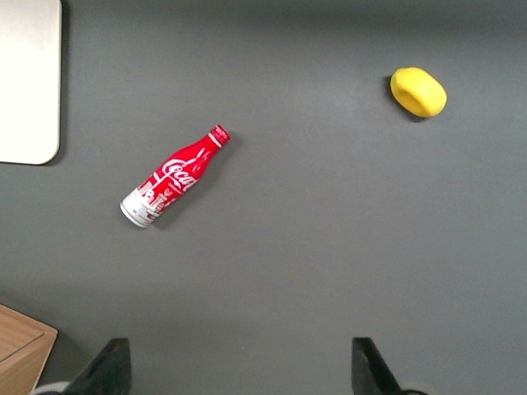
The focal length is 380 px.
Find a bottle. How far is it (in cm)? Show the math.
Location: (183, 168)
Edges: (129, 218), (225, 131)
Size in the image = sqrt((225 - 129)**2 + (218 - 131)**2) = 130 px
Real size ~ 18.5 cm
Distance from the camera = focal length * real size / size in the image = 380 * 18.5 / 130 = 54.1 cm
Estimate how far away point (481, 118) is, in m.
0.568
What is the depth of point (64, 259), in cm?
59.4
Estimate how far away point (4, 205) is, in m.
0.588
